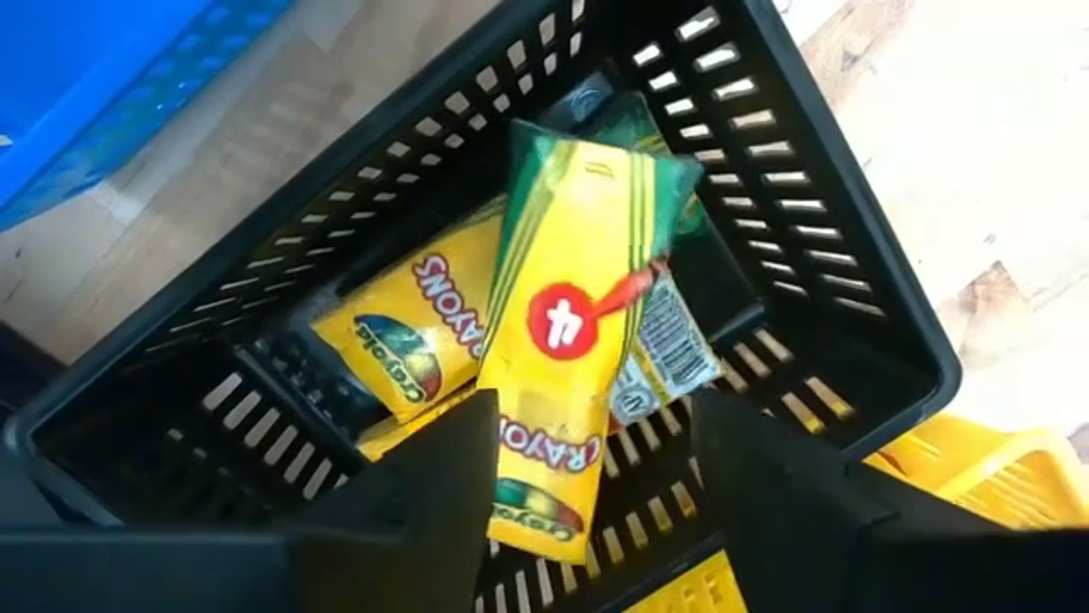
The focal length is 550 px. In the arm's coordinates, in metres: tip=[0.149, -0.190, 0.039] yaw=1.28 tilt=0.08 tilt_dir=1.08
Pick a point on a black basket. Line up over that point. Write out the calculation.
Black basket: pixel (167, 435)
Going straight down, the gripper lands at: (599, 404)
Offset right in the image: about -0.096 m
Offset up in the image: about -0.012 m
Image right, in the arm's axes = (cos(yaw), sin(yaw)) = (cos(1.28), sin(1.28)) = (0.287, 0.958)
Image up, in the arm's axes = (-sin(yaw), cos(yaw)) = (-0.958, 0.287)
Move = offset right * image right + offset up * image up = -0.096 * (0.287, 0.958) + (-0.012) * (-0.958, 0.287) = (-0.016, -0.095) m
Target = tip + move = (0.149, -0.190) + (-0.016, -0.095) = (0.133, -0.285) m
Length of the move = sqrt((-0.016)^2 + (-0.095)^2) = 0.096 m
Lined up before the move (within 0.02 m)? 0.096 >= 0.02, so no
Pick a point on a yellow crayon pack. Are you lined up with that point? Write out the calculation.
Yellow crayon pack: pixel (599, 194)
Going straight down, the gripper lands at: (599, 404)
Offset right in the image: about 0.000 m
Offset up in the image: about 0.042 m
Image right, in the arm's axes = (cos(yaw), sin(yaw)) = (cos(1.28), sin(1.28)) = (0.287, 0.958)
Image up, in the arm's axes = (-sin(yaw), cos(yaw)) = (-0.958, 0.287)
Move = offset right * image right + offset up * image up = 0.000 * (0.287, 0.958) + 0.042 * (-0.958, 0.287) = (-0.040, 0.012) m
Target = tip + move = (0.149, -0.190) + (-0.040, 0.012) = (0.109, -0.178) m
Length of the move = sqrt((-0.040)^2 + 0.012^2) = 0.042 m
Lined up (within 0.02 m)? 0.042 >= 0.02, so no
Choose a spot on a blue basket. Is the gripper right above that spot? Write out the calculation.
Blue basket: pixel (108, 60)
Going straight down, the gripper lands at: (599, 404)
Offset right in the image: about -0.072 m
Offset up in the image: about 0.064 m
Image right, in the arm's axes = (cos(yaw), sin(yaw)) = (cos(1.28), sin(1.28)) = (0.287, 0.958)
Image up, in the arm's axes = (-sin(yaw), cos(yaw)) = (-0.958, 0.287)
Move = offset right * image right + offset up * image up = -0.072 * (0.287, 0.958) + 0.064 * (-0.958, 0.287) = (-0.082, -0.051) m
Target = tip + move = (0.149, -0.190) + (-0.082, -0.051) = (0.067, -0.241) m
Length of the move = sqrt((-0.082)^2 + (-0.051)^2) = 0.097 m
Lined up (within 0.02 m)? 0.097 >= 0.02, so no
